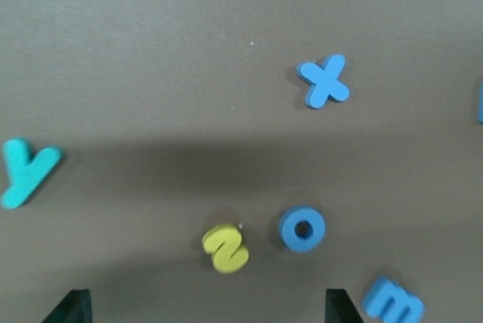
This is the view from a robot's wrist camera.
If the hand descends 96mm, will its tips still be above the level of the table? no
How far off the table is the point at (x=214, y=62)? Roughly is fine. 0mm
